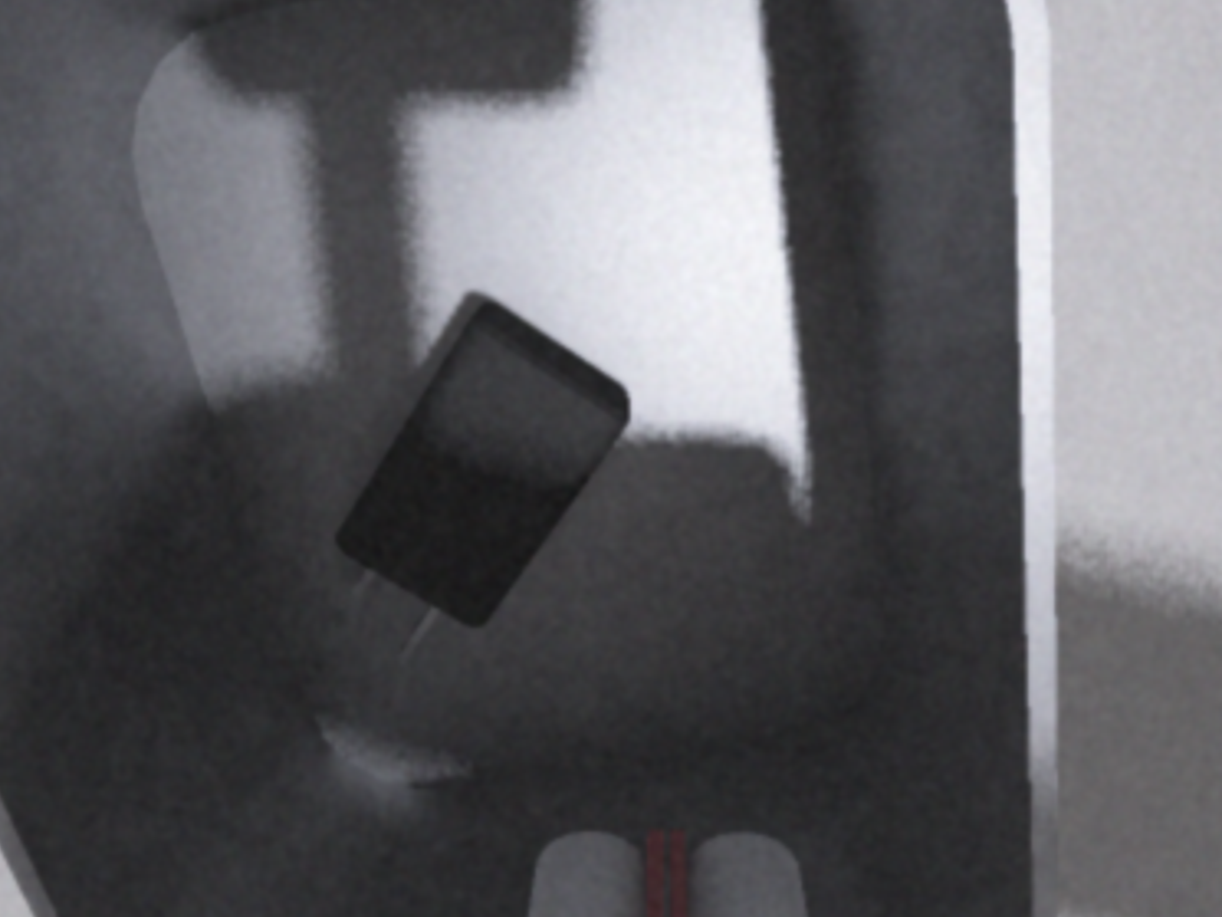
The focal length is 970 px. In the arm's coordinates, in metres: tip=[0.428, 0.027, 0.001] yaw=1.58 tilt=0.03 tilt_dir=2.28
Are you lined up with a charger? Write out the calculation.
Charger: at (481, 471)
Going straight down, the gripper lands at: (655, 590)
Error right in the image: about -0.027 m
Error up in the image: about 0.030 m
Image right, in the arm's axes = (cos(yaw), sin(yaw)) = (cos(1.58), sin(1.58)) = (-0.009, 1.000)
Image up, in the arm's axes = (-sin(yaw), cos(yaw)) = (-1.000, -0.009)
Move = error right * image right + error up * image up = -0.027 * (-0.009, 1.000) + 0.030 * (-1.000, -0.009) = (-0.030, -0.027) m
Target = tip + move = (0.428, 0.027) + (-0.030, -0.027) = (0.398, 0.000) m
Length of the move = sqrt((-0.030)^2 + (-0.027)^2) = 0.040 m
Lined up (within 0.02 m)? 0.040 >= 0.02, so no
